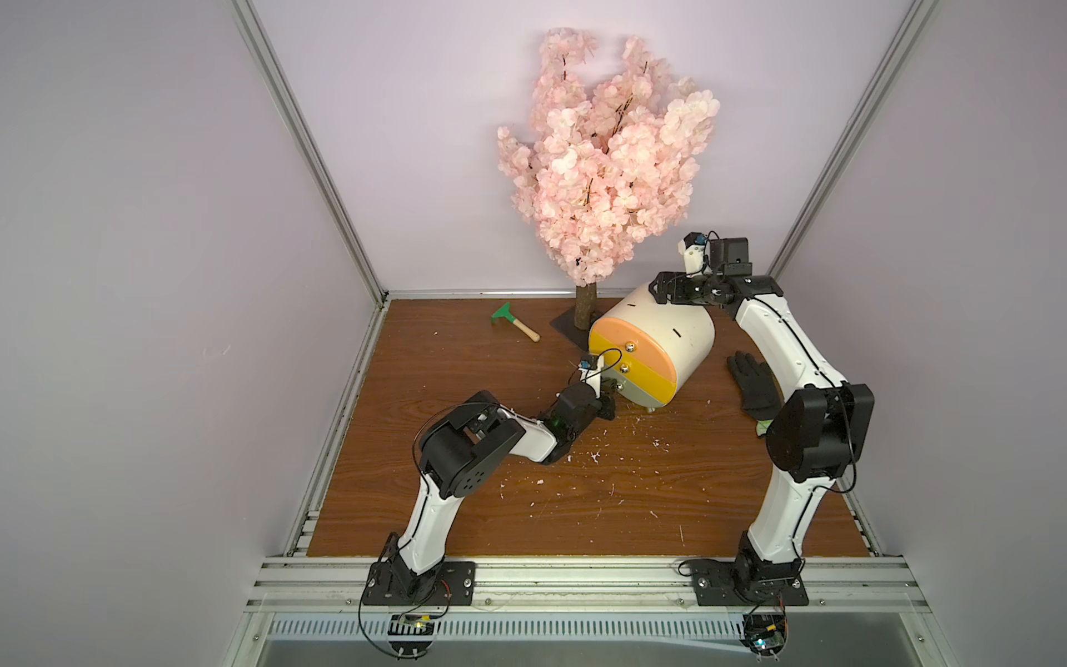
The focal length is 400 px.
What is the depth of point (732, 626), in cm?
70.8
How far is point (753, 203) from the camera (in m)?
1.03
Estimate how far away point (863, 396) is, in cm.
49.5
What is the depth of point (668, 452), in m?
0.91
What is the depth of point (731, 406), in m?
0.99
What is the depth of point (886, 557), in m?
0.81
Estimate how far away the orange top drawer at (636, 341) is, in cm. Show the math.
Edge pixels: (599, 318), (673, 364)
True span ≈ 19.3 cm
Span in the image = √((673 − 599)² + (364 − 318)²) = 87 px
Depth = focal length × true span / span in the image = 400 × 19.3 / 87 = 88.7 cm
